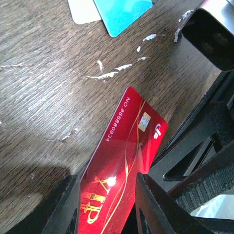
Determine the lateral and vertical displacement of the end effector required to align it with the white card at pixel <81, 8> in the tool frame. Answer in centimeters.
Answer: left 1 centimeter; up 8 centimeters
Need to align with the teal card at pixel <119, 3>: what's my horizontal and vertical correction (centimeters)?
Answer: right 1 centimeter; up 8 centimeters
